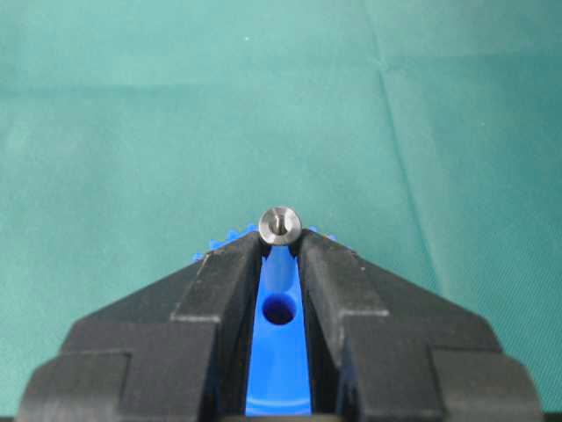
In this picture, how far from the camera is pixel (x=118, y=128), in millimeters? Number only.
289
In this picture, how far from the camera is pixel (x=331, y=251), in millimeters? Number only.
127
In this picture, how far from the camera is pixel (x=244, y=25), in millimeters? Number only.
320
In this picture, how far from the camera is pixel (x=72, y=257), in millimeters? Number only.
259
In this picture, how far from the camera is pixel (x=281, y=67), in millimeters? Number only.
307
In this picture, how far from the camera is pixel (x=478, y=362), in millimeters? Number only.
77
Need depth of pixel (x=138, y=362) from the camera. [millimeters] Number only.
76
